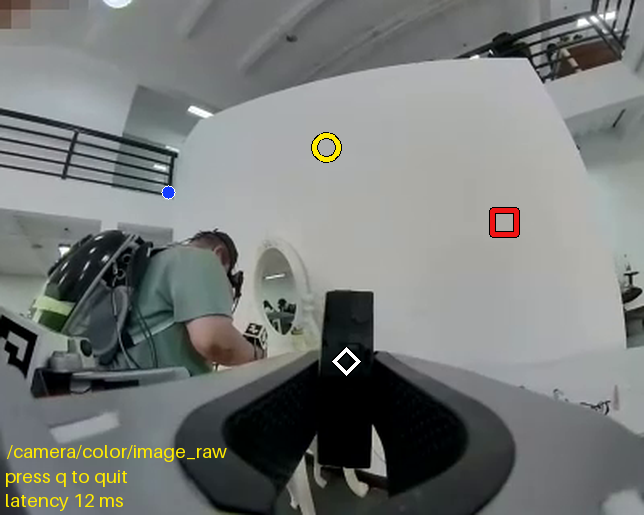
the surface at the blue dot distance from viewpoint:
11.3 feet.
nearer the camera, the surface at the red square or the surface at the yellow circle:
The surface at the red square.
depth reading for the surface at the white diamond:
0.3 feet.
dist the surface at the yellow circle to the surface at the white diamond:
4.9 feet.
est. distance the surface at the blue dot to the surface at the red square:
13.7 feet.
